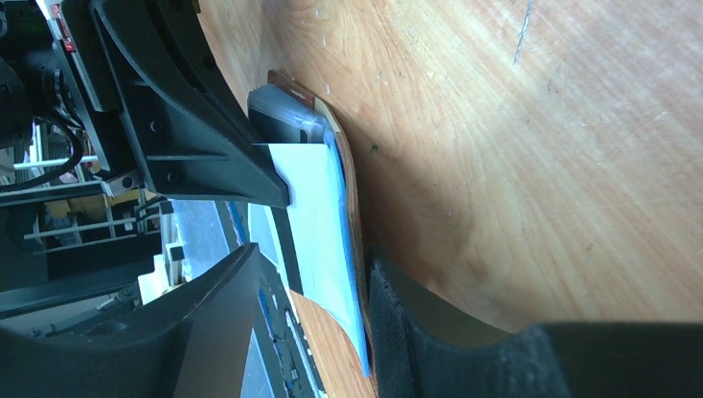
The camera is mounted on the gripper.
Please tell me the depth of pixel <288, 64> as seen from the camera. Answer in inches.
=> 8.8 in
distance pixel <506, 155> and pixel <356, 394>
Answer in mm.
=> 160 mm
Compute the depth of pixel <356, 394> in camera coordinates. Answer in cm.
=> 21.7 cm
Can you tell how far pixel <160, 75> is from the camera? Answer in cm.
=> 18.7 cm
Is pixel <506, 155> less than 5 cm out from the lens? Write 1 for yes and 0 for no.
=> 0
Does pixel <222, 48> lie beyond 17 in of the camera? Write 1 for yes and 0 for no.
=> 0
